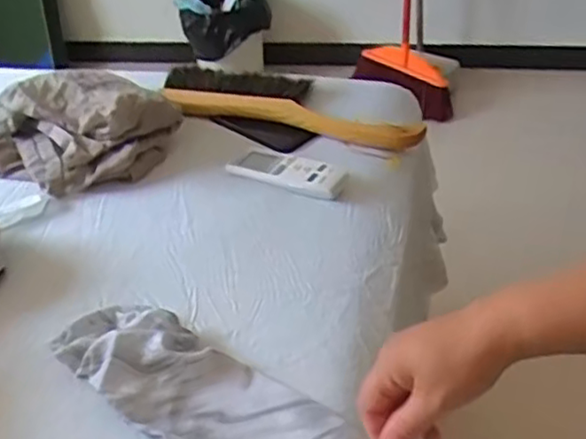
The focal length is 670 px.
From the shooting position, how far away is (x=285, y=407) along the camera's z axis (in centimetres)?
57.1

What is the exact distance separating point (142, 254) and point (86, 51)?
2225 millimetres

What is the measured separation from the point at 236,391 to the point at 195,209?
0.899ft

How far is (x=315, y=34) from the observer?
2.828 meters

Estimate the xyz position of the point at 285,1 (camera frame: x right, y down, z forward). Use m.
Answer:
(-0.027, -0.828, 2.552)

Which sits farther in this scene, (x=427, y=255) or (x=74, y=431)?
(x=427, y=255)

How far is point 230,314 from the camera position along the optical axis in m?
0.662

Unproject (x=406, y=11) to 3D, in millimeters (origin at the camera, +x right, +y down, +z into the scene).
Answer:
(385, -705, 2290)

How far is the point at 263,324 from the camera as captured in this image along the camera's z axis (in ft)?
2.133

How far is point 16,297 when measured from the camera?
2.312 feet

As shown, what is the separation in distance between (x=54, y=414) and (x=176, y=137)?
0.448 m

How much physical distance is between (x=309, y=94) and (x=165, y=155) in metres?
0.274

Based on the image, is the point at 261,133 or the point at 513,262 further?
the point at 513,262

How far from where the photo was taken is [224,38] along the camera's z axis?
2268 mm

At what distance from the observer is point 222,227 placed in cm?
76.1

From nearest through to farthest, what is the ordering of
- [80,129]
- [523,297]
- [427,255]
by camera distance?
1. [523,297]
2. [80,129]
3. [427,255]

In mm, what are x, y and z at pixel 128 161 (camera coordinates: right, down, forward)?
(-201, -71, 825)

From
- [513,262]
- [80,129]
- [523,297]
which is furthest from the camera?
[513,262]

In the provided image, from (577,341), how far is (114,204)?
22.49 inches

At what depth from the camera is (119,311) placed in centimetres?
65.4

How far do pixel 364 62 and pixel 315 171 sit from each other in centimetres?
177.9

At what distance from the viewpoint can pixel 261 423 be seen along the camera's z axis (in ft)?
1.849
